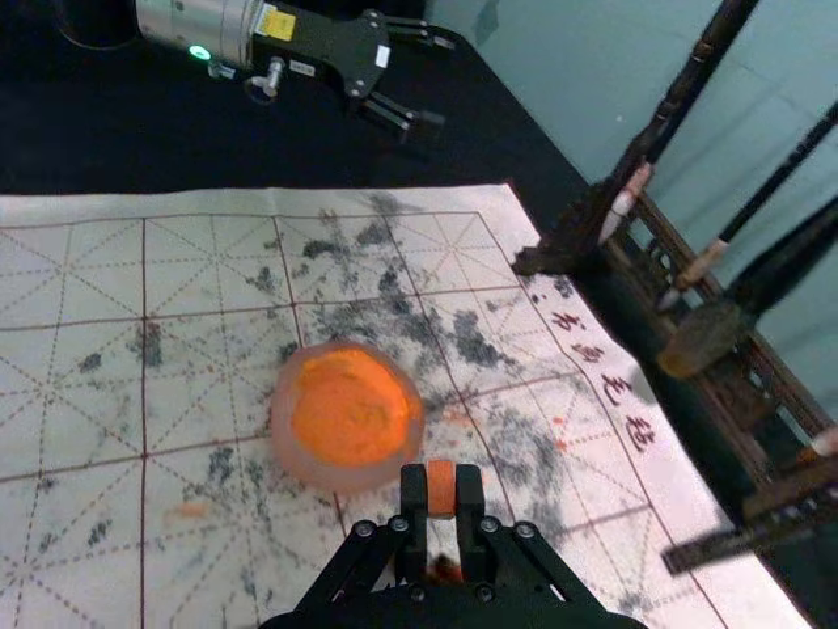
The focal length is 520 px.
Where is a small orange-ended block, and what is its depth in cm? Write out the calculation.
Pixel: (440, 471)
Opposite edges: (440, 460), (442, 518)
Size in pixels = sqrt((442 - 440)^2 + (518 - 460)^2) = 58 px
Real size: about 1.7 cm
Depth = focal length * real size / size in pixels = 520 * 1.7 / 58 = 15.2 cm
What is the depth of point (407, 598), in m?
0.106
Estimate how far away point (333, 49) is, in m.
0.370
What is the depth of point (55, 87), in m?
0.493
